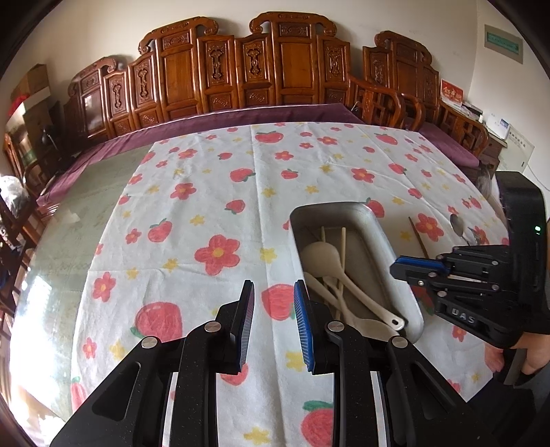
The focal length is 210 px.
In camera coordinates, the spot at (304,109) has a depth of 101.9 centimeters.
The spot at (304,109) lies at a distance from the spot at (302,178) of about 84.3 centimeters.
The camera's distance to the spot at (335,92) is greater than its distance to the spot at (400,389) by 101.2 centimeters.
